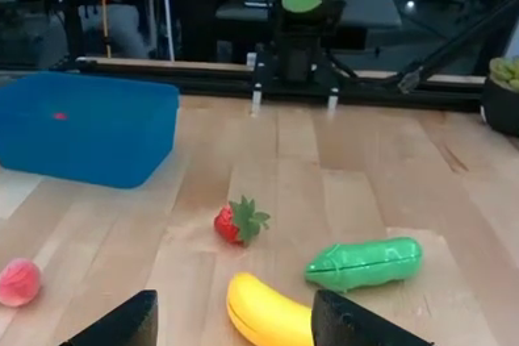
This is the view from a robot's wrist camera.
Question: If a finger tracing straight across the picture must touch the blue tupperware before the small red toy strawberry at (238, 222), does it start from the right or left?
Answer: left

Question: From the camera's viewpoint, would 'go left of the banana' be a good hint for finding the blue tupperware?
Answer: yes

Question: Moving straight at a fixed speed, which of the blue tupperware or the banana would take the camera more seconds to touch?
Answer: the blue tupperware

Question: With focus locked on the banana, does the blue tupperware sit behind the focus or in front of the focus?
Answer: behind the focus

